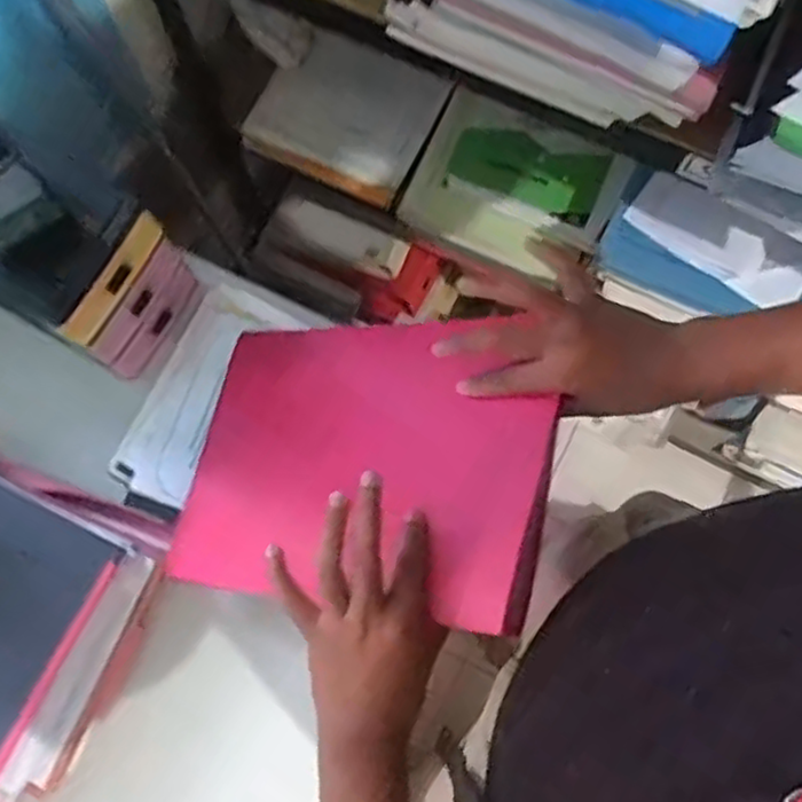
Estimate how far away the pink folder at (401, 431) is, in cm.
66.0
